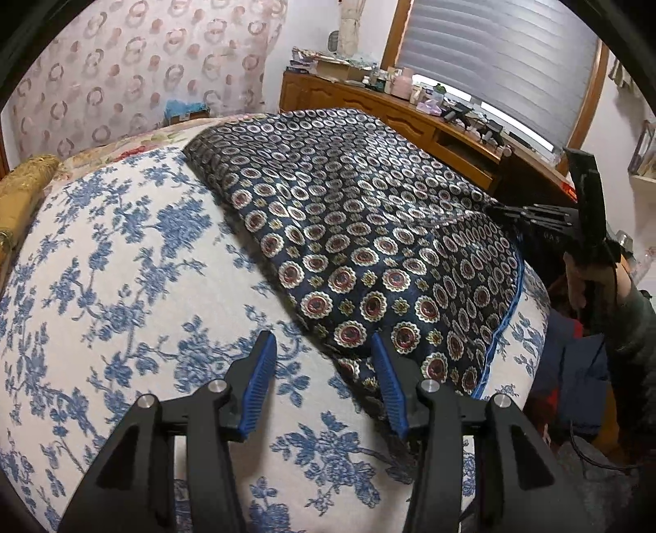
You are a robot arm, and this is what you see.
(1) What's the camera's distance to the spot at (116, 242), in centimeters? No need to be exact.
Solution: 15 cm
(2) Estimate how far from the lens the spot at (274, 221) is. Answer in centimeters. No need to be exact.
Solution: 17 cm
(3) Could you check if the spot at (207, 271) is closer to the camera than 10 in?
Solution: yes
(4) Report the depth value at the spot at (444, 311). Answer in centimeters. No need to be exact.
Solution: 13 cm
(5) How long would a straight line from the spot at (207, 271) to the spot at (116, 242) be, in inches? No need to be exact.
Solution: 4 in
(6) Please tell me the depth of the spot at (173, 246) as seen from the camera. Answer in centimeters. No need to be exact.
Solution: 16 cm
